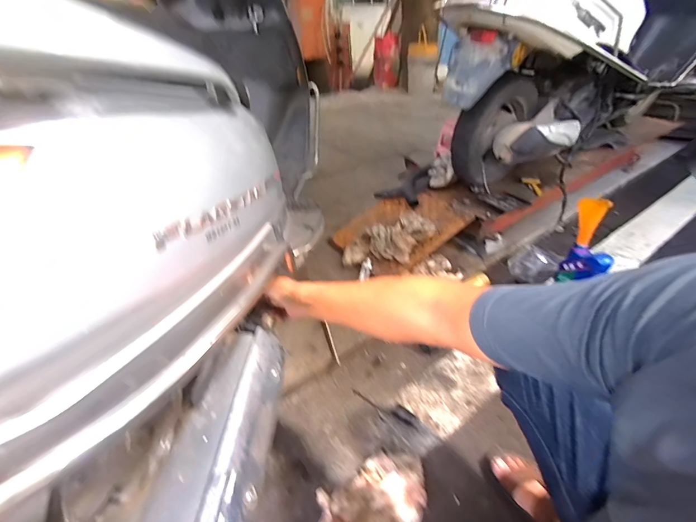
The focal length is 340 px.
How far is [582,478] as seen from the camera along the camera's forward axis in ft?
1.328

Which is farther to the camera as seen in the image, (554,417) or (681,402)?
(554,417)

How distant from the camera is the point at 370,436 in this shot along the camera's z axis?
2.512ft

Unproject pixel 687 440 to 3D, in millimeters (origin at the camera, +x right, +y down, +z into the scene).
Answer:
(190, 100, 188)

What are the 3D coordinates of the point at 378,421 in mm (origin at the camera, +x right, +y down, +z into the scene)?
(72, 377, 793)

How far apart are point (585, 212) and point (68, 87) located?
1.139m

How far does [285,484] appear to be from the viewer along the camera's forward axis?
68.7cm

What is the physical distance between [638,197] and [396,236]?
4.448 ft

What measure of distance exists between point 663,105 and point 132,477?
288.2 cm

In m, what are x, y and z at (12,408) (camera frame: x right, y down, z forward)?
(-0.195, 0.086, 0.195)

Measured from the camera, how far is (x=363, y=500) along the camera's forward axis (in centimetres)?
59.7

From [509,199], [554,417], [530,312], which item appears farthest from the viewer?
[509,199]

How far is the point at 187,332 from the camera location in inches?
21.17

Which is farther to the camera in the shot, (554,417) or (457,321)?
(554,417)

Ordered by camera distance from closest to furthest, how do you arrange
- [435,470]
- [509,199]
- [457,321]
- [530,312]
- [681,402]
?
[681,402] → [530,312] → [457,321] → [435,470] → [509,199]

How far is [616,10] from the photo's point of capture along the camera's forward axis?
3.062ft

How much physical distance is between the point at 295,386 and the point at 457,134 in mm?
963

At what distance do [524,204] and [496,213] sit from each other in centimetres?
13.6

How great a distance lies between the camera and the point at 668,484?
7.65 inches

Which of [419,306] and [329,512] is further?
[329,512]

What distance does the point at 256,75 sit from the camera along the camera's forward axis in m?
1.118

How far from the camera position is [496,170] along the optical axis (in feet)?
4.229

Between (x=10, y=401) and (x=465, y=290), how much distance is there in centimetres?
37.8
